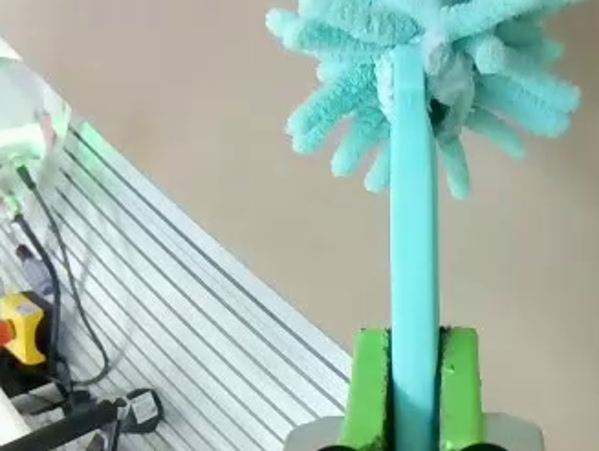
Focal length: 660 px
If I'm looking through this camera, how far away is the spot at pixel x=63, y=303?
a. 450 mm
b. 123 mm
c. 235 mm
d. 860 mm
d.

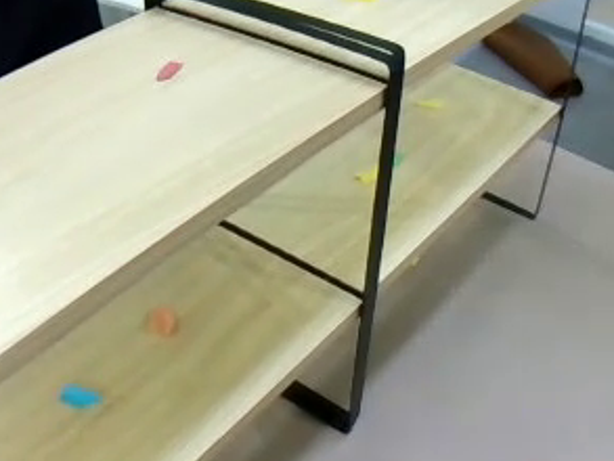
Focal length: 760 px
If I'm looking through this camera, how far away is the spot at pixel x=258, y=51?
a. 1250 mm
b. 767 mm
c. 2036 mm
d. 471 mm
d.

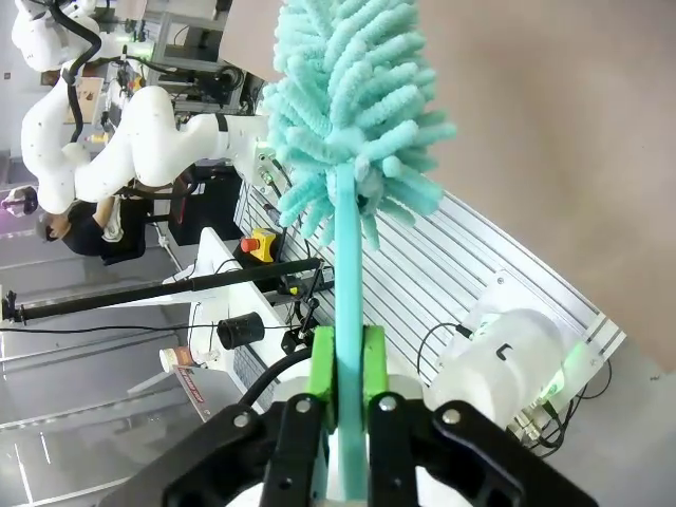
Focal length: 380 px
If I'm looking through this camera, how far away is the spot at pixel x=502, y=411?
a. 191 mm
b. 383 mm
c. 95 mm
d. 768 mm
b.

